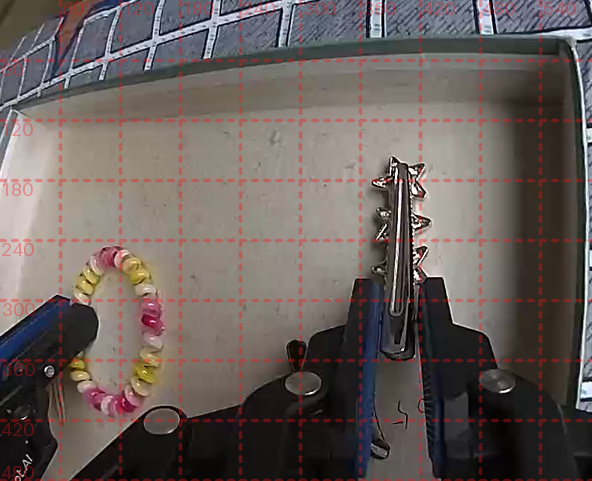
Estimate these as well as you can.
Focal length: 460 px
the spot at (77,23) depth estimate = 27.8 cm.
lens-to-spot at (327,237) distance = 15.1 cm.
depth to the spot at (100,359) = 19.3 cm.
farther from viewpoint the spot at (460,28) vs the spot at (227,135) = The spot at (227,135).
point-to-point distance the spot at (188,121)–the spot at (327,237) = 8.9 cm.
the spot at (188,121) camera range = 19.5 cm.
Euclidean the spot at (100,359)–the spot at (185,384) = 5.3 cm.
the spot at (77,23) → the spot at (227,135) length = 19.6 cm.
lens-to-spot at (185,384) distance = 16.8 cm.
